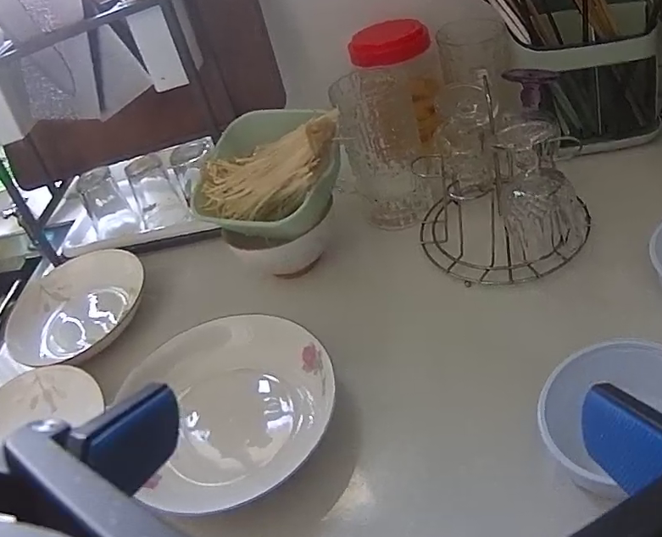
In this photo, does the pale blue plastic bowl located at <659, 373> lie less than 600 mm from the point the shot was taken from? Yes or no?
yes
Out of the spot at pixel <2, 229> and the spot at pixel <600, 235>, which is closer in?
spot at pixel <600, 235>
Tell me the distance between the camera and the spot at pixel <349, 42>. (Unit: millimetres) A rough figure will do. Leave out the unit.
720
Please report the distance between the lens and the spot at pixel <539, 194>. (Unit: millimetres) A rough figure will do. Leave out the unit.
498
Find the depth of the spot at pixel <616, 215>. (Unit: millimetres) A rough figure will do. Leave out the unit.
580
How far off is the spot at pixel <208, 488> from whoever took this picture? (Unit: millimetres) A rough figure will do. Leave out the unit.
464
